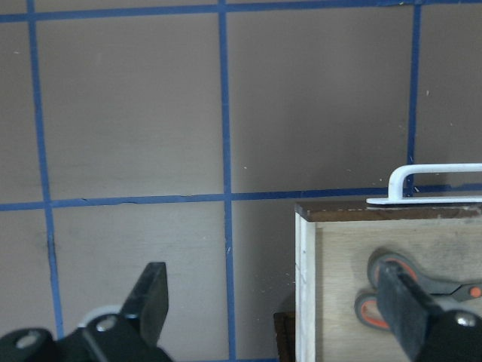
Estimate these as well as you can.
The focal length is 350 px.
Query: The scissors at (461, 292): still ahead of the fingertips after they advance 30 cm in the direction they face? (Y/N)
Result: N
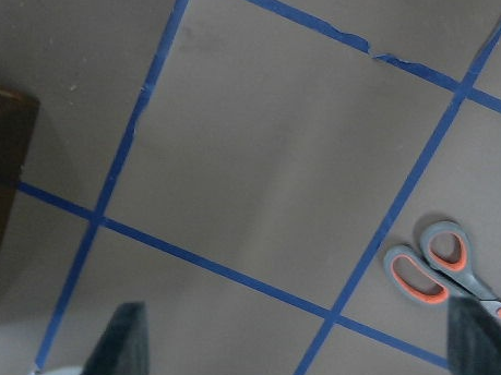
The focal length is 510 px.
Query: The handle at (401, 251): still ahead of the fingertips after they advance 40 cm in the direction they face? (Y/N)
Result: N
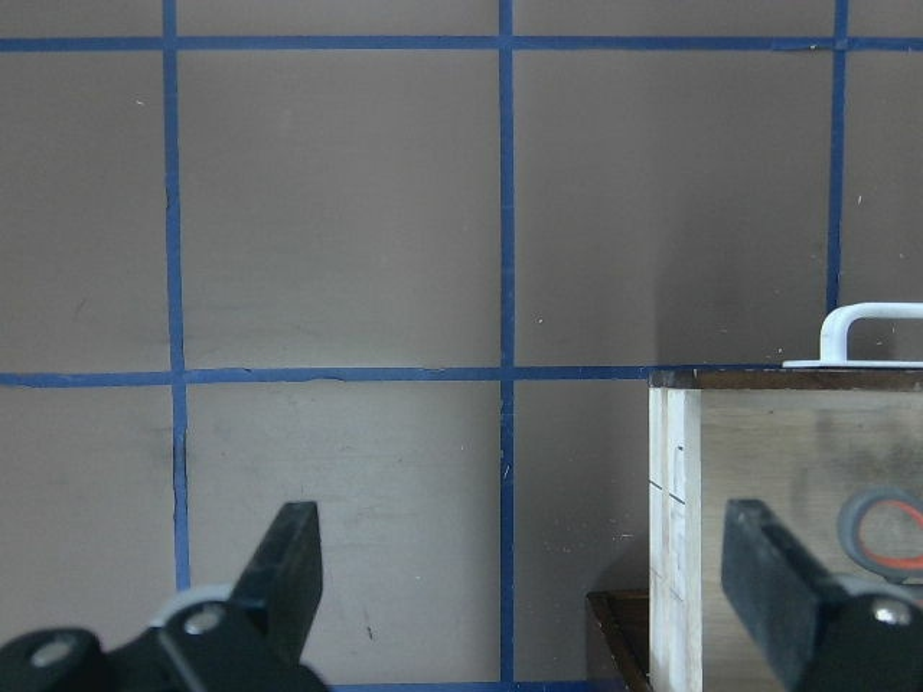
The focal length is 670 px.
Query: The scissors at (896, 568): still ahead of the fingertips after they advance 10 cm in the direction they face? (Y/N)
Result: Y
